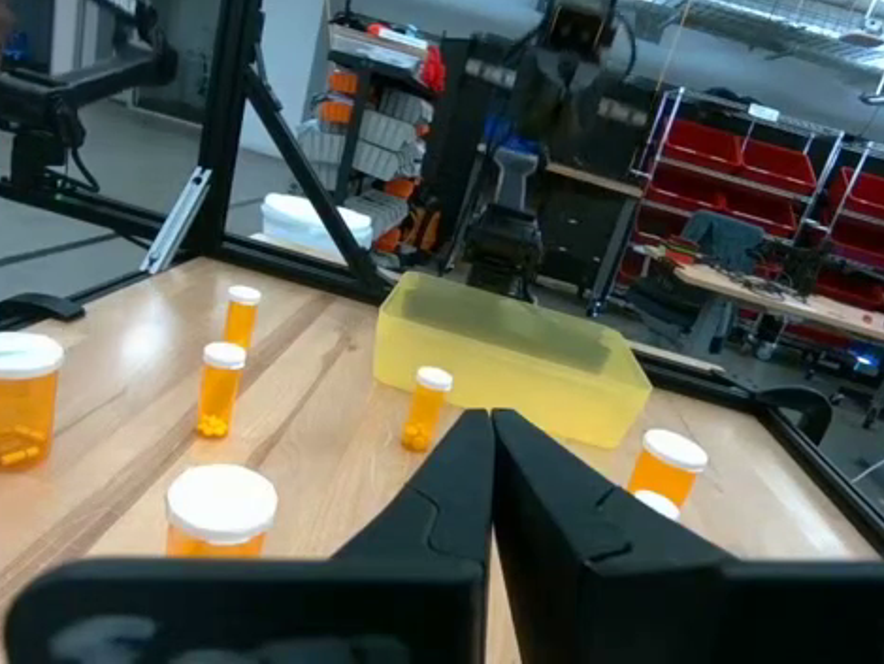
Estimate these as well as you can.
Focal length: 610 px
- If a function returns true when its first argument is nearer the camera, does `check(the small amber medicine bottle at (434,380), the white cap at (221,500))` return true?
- no
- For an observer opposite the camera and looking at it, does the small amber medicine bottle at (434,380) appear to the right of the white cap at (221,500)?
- no
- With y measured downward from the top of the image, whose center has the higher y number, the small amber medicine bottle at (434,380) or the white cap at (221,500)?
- the white cap
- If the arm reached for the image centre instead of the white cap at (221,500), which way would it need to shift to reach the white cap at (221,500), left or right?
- left
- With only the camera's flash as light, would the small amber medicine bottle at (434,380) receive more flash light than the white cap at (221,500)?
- no
